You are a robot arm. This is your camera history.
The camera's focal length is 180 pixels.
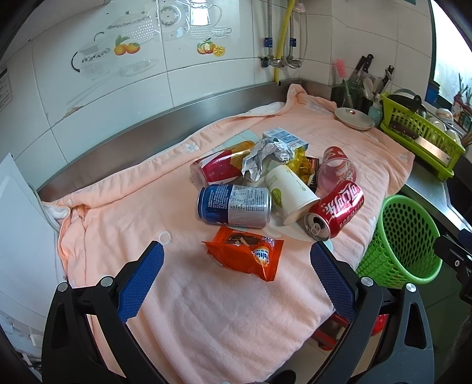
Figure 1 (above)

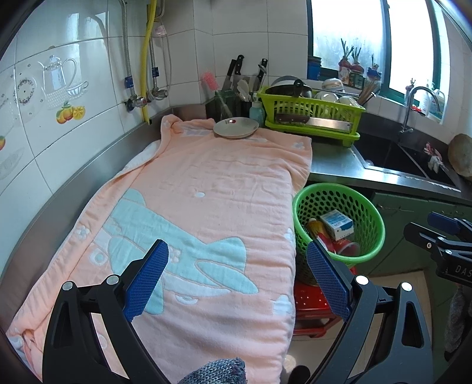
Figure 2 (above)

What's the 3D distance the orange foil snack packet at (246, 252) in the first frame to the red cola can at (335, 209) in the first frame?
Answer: Straight line: 14.6 cm.
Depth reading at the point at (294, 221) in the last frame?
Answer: Around 40.3 cm.
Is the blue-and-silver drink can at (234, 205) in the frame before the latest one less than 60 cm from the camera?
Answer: Yes
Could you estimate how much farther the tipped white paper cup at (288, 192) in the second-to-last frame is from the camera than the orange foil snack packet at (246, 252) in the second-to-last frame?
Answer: The gap is 4.8 cm.
